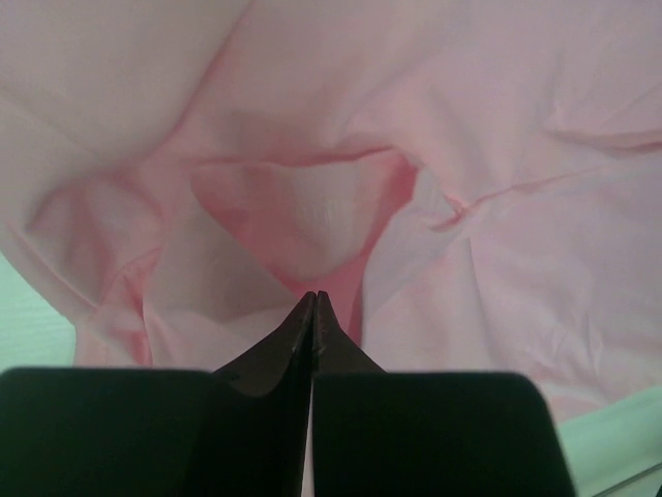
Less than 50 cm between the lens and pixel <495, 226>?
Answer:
Yes.
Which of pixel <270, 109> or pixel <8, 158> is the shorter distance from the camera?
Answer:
Pixel <8, 158>.
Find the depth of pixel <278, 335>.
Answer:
About 10 cm.
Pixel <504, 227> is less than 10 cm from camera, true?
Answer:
No.
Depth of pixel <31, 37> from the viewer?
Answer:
About 12 cm.
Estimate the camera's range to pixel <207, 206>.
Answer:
About 17 cm.
